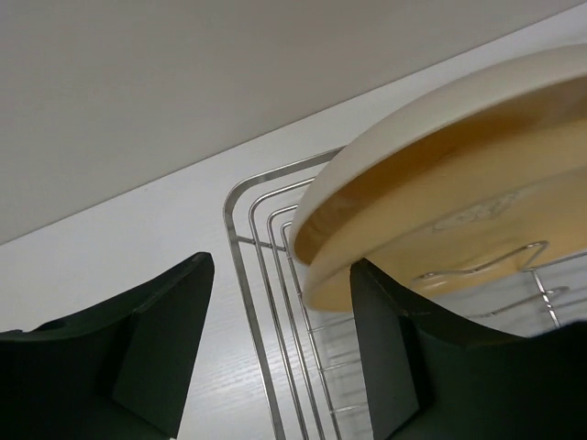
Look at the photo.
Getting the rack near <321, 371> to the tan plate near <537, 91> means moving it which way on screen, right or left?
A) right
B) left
A
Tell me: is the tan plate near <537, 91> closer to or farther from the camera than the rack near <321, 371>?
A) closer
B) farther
A
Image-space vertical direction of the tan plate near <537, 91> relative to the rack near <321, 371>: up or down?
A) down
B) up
B
